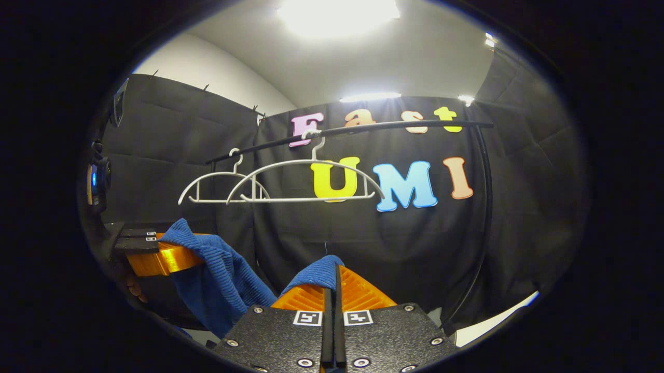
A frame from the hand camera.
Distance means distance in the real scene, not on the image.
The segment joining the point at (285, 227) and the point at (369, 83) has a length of 252 cm.
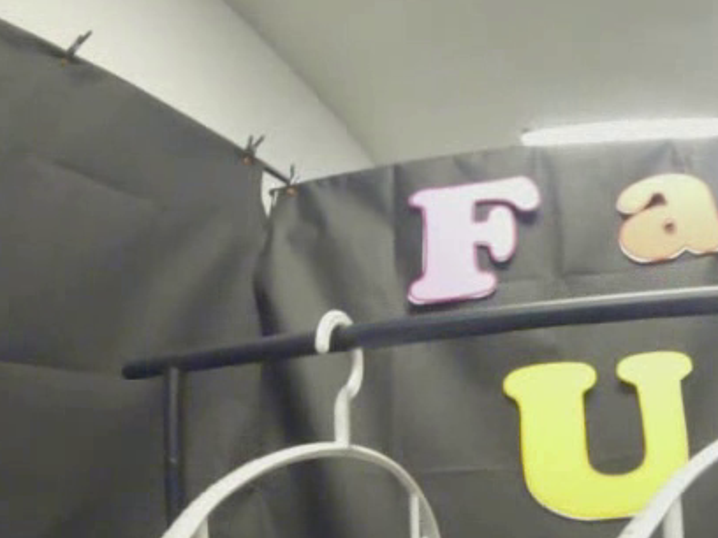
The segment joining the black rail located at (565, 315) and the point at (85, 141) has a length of 96 cm.
